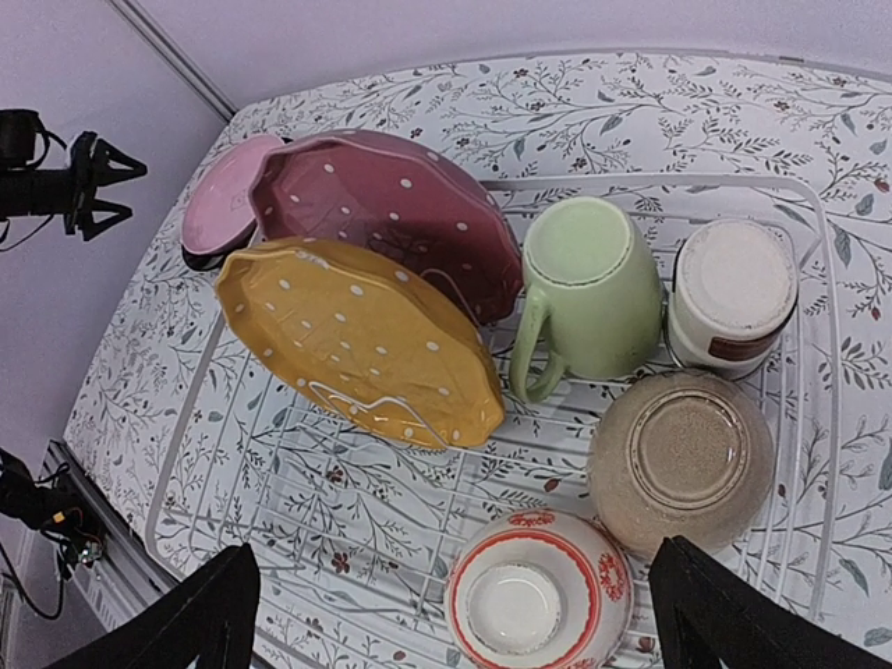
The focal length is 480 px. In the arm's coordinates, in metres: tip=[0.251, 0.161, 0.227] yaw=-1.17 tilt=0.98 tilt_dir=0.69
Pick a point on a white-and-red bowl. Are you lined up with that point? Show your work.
White-and-red bowl: at (537, 593)
Going straight down, the gripper lands at: (571, 561)
Error right in the image ≈ -0.015 m
Error up in the image ≈ -0.014 m
Image right, in the arm's axes = (cos(yaw), sin(yaw)) = (cos(-1.17), sin(-1.17)) = (0.390, -0.921)
Image up, in the arm's axes = (-sin(yaw), cos(yaw)) = (0.921, 0.390)
Move = error right × image right + error up × image up = -0.015 × (0.390, -0.921) + (-0.014) × (0.921, 0.390) = (-0.019, 0.008) m
Target = tip + move = (0.251, 0.161) + (-0.019, 0.008) = (0.232, 0.169) m
Distance to move = √((-0.019)² + 0.008²) = 0.021 m
Lined up (within 0.02 m)? 0.021 ≥ 0.02, so no
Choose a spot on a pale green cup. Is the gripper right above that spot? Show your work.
Pale green cup: at (593, 291)
Going straight down, the gripper lands at: (571, 561)
Error right in the image ≈ 0.032 m
Error up in the image ≈ 0.119 m
Image right, in the arm's axes = (cos(yaw), sin(yaw)) = (cos(-1.17), sin(-1.17)) = (0.390, -0.921)
Image up, in the arm's axes = (-sin(yaw), cos(yaw)) = (0.921, 0.390)
Move = error right × image right + error up × image up = 0.032 × (0.390, -0.921) + 0.119 × (0.921, 0.390) = (0.122, 0.017) m
Target = tip + move = (0.251, 0.161) + (0.122, 0.017) = (0.373, 0.178) m
Distance to move = √(0.122² + 0.017²) = 0.123 m
Lined up (within 0.02 m)? 0.123 ≥ 0.02, so no
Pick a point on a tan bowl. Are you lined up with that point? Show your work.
Tan bowl: at (683, 460)
Going straight down, the gripper lands at: (571, 561)
Error right in the image ≈ 0.061 m
Error up in the image ≈ 0.041 m
Image right, in the arm's axes = (cos(yaw), sin(yaw)) = (cos(-1.17), sin(-1.17)) = (0.390, -0.921)
Image up, in the arm's axes = (-sin(yaw), cos(yaw)) = (0.921, 0.390)
Move = error right × image right + error up × image up = 0.061 × (0.390, -0.921) + 0.041 × (0.921, 0.390) = (0.062, -0.040) m
Target = tip + move = (0.251, 0.161) + (0.062, -0.040) = (0.313, 0.121) m
Distance to move = √(0.062² + (-0.040)²) = 0.074 m
Lined up (within 0.02 m)? 0.074 ≥ 0.02, so no
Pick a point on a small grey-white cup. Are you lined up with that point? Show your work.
Small grey-white cup: at (732, 291)
Going straight down, the gripper lands at: (571, 561)
Error right in the image ≈ 0.100 m
Error up in the image ≈ 0.111 m
Image right, in the arm's axes = (cos(yaw), sin(yaw)) = (cos(-1.17), sin(-1.17)) = (0.390, -0.921)
Image up, in the arm's axes = (-sin(yaw), cos(yaw)) = (0.921, 0.390)
Move = error right × image right + error up × image up = 0.100 × (0.390, -0.921) + 0.111 × (0.921, 0.390) = (0.141, -0.049) m
Target = tip + move = (0.251, 0.161) + (0.141, -0.049) = (0.392, 0.112) m
Distance to move = √(0.141² + (-0.049)²) = 0.149 m
Lined up (within 0.02 m)? 0.149 ≥ 0.02, so no
